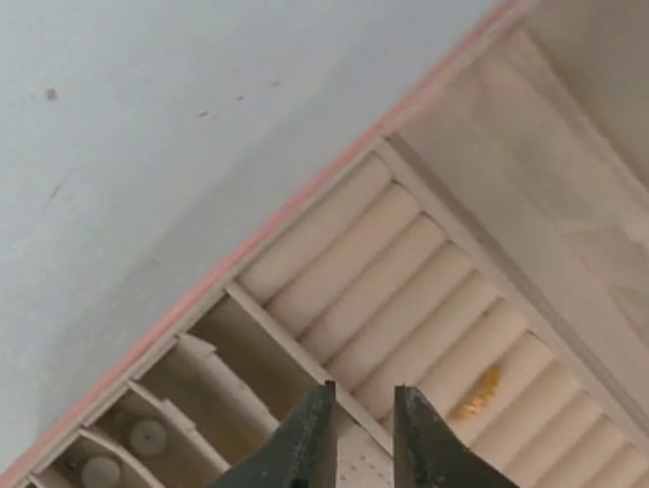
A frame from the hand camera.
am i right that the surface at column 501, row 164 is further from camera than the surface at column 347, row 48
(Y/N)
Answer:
N
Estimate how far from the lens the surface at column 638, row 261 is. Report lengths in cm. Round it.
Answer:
about 19 centimetres
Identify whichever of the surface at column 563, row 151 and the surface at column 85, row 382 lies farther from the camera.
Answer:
the surface at column 85, row 382
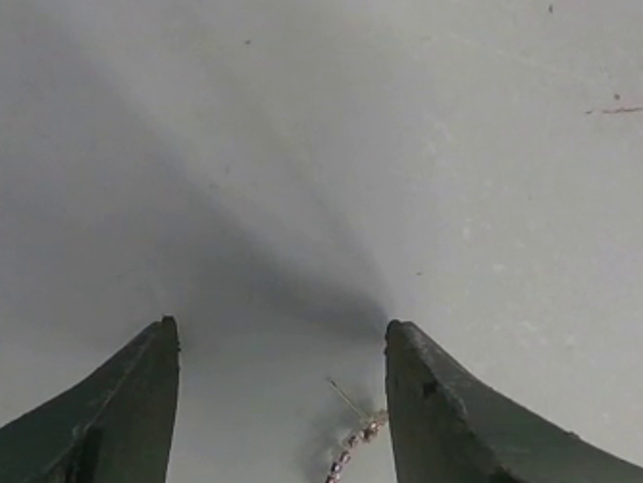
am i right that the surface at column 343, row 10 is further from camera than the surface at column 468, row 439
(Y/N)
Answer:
Y
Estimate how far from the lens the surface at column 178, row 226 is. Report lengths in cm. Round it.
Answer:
about 15 centimetres
